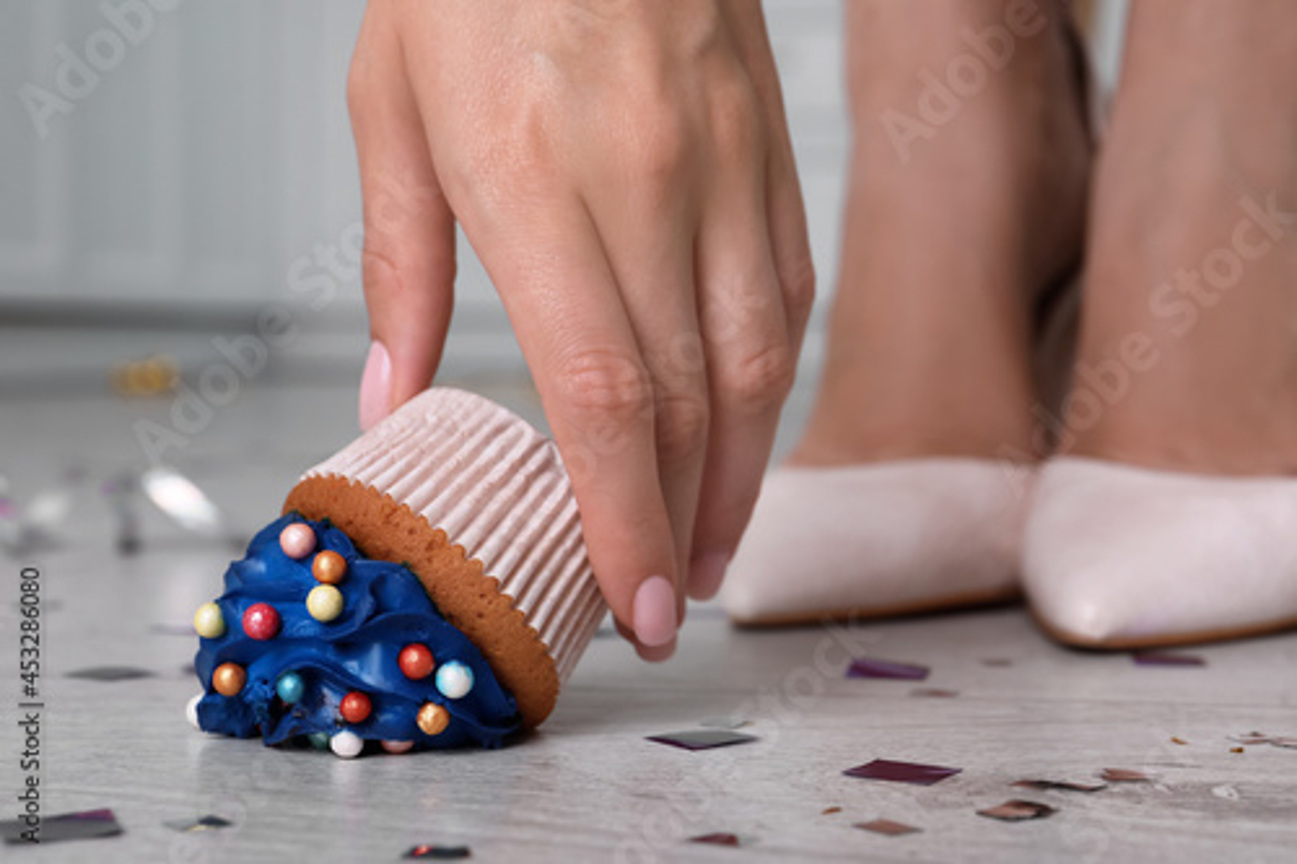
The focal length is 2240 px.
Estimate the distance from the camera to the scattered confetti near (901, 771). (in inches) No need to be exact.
15
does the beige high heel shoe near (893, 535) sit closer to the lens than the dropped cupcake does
No
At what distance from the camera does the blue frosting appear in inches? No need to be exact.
15
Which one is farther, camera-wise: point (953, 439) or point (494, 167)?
point (953, 439)
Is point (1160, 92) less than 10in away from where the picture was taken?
No
